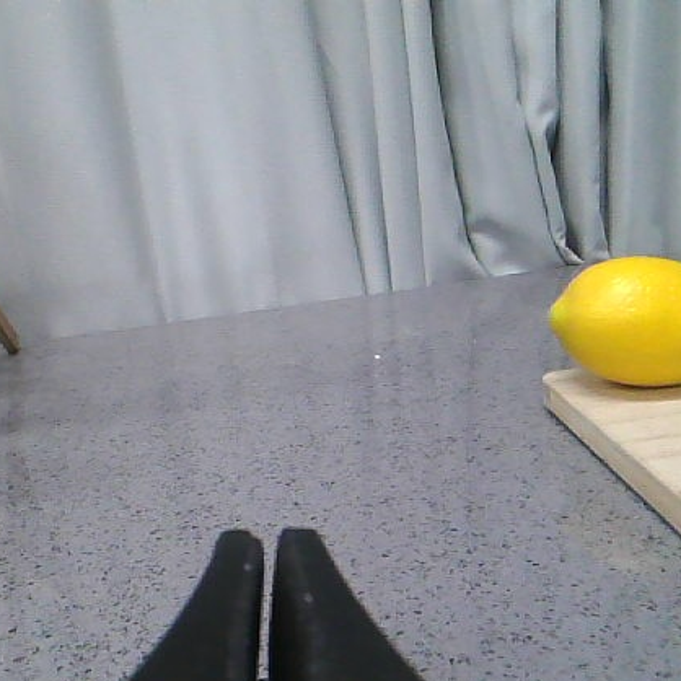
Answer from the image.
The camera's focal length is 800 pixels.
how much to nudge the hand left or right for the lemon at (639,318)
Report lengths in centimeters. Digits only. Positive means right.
17.5

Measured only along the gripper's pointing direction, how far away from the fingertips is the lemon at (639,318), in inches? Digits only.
10.2

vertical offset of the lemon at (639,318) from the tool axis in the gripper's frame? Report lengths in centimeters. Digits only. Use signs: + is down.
4.2

